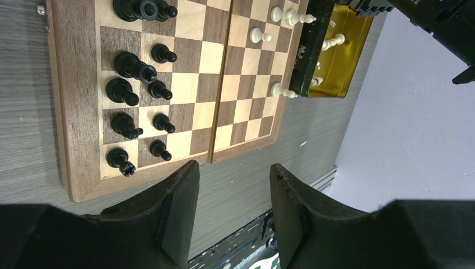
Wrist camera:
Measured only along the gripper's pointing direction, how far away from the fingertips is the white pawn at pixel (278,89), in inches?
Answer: 7.3 in
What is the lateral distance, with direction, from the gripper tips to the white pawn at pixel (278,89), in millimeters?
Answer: 59 mm to the right
